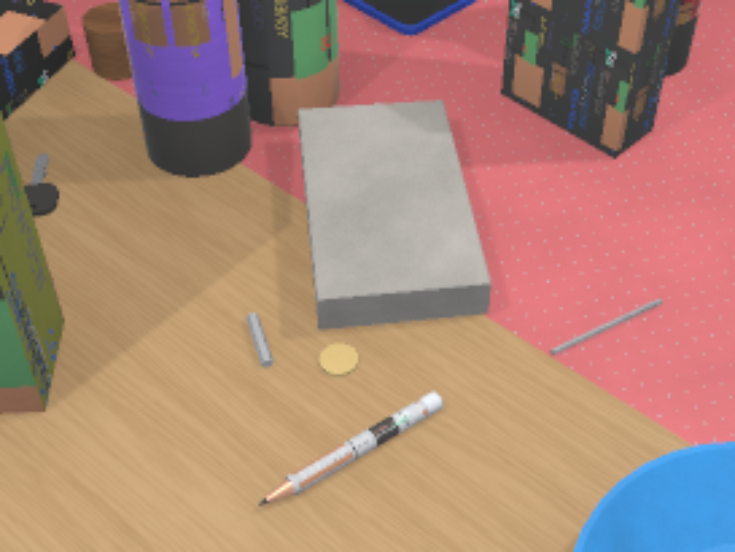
So how far away from us is the point at <588, 49> in this picture? Answer in a sentence.
Relative to the camera, the point at <588, 49> sits at a depth of 59.0 cm.
From where the camera sits, does the point at <103, 52> lie nearer than the point at <294, 254>?
no
From this vantage point, how far off is the point at <208, 224>? Answer in a sentence.
The distance from the camera to the point at <208, 224> is 58.4 cm.
Tell me the distance from the camera to the point at <720, 348>. Answer in a sentence.
The depth of the point at <720, 348> is 52.0 cm.
